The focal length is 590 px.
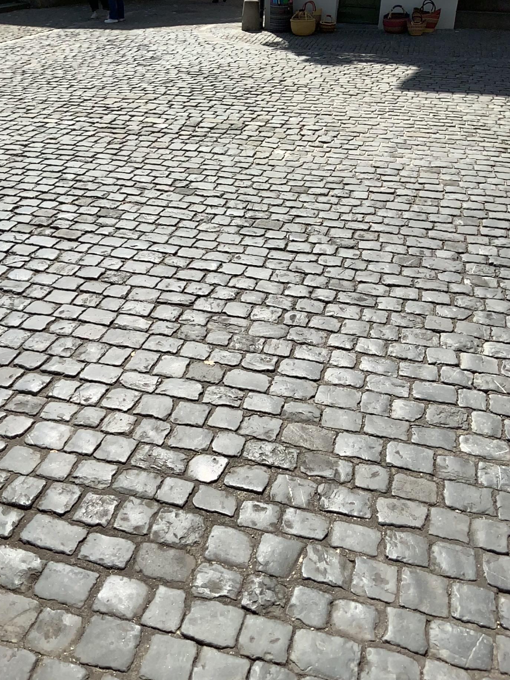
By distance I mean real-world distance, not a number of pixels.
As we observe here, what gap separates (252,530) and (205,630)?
345mm

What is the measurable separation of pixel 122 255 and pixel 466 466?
2.15 m

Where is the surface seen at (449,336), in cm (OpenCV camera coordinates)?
(88, -2, 267)

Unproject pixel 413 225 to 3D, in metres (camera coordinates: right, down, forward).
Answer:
(0.99, -0.71, 3.66)

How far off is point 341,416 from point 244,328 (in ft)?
2.31

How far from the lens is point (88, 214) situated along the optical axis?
12.5 ft

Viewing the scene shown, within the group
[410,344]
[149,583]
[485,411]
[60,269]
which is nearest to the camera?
[149,583]

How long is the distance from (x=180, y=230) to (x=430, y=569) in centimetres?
248

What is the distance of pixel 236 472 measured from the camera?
2.04m

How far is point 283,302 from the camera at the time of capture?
291 centimetres

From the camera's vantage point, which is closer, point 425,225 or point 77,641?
point 77,641

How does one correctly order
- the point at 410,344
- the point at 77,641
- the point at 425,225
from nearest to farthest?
1. the point at 77,641
2. the point at 410,344
3. the point at 425,225

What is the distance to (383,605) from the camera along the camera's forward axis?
1.64 m

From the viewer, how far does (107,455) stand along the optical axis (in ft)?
6.84

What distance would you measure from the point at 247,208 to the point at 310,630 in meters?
2.76

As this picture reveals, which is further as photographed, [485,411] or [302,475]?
[485,411]

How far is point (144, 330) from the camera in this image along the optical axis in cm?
270

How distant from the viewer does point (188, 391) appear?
93.2 inches

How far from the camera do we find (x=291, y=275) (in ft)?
10.3

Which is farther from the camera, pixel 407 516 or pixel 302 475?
pixel 302 475

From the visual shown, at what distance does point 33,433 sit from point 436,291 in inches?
79.1

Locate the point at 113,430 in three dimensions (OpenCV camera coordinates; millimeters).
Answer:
(-521, 334, 2183)

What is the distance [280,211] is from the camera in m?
3.78
